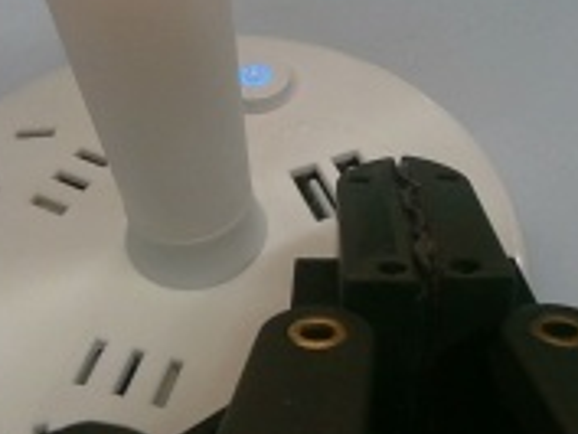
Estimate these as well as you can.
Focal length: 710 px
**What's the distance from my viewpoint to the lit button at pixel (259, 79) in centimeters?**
That's 14.7 centimetres.

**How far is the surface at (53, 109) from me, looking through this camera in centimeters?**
14.8 centimetres from the camera.

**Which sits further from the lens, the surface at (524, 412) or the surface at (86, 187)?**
It would be the surface at (86, 187).

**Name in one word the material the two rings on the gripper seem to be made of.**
Brass

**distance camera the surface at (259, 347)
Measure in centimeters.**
Roughly 7.2 centimetres from the viewpoint.

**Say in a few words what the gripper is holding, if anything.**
Nothing, its jaws are closed

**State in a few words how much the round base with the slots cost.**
Can't tell from the photo

